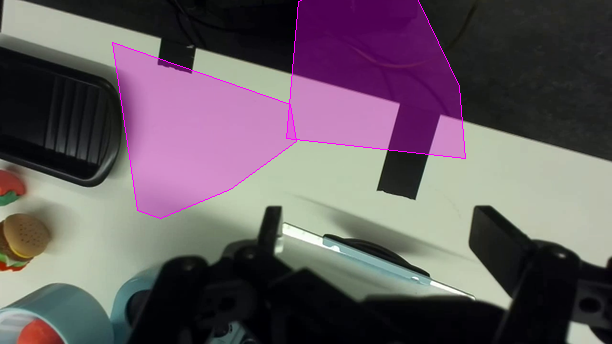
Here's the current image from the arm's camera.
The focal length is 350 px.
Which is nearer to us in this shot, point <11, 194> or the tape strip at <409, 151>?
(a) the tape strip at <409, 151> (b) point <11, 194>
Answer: a
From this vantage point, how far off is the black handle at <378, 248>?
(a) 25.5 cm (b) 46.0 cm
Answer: b
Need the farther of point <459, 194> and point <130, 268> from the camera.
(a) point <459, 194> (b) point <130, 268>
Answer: b
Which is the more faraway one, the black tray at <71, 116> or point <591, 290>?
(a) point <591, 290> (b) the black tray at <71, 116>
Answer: b
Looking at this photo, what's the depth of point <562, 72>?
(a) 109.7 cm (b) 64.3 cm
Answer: a
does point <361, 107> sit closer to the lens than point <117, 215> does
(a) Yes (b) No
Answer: a
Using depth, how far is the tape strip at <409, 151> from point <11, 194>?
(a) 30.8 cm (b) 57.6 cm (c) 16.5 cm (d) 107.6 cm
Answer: b
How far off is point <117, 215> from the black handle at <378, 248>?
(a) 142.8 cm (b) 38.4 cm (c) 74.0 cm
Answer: b
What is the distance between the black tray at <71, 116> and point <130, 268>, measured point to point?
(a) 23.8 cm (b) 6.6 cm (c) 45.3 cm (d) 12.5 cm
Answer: a
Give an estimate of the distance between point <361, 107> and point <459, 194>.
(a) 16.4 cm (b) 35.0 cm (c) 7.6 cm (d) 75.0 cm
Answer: a
